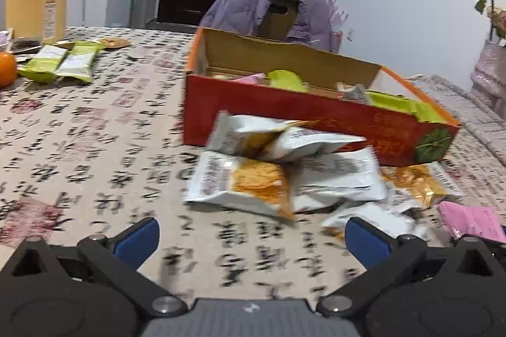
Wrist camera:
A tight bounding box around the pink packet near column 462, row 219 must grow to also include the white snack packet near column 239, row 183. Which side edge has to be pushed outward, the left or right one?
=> Left
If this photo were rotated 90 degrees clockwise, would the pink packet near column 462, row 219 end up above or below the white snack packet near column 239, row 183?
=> Below
